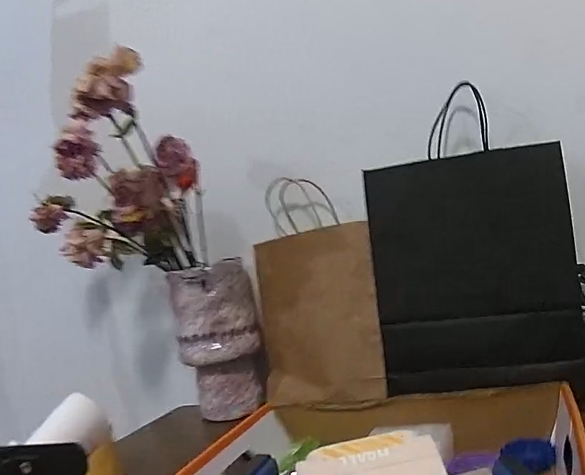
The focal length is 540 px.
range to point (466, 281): 611 millimetres
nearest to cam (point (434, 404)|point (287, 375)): point (434, 404)
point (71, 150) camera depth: 711 millimetres
